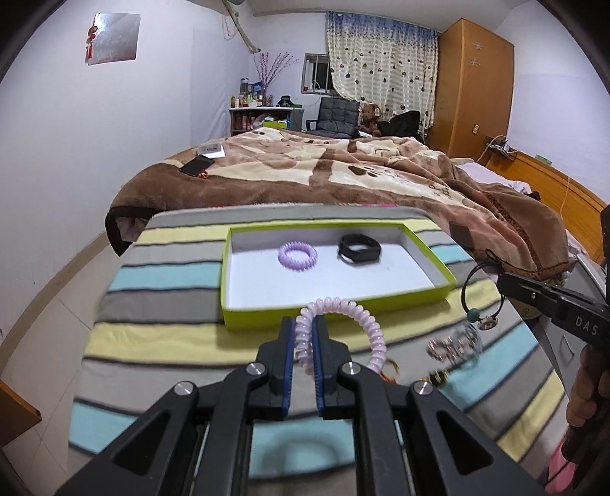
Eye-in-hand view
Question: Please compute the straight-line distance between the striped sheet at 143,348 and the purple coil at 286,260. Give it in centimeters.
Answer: About 20.2 centimeters

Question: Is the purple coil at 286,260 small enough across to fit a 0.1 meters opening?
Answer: Yep

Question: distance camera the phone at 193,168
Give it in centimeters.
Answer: About 74.7 centimeters

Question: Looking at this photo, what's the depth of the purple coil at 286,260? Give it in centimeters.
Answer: About 30.0 centimeters

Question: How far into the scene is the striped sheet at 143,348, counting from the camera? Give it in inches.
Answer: About 7.2 inches

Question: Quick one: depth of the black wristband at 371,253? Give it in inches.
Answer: About 12.5 inches

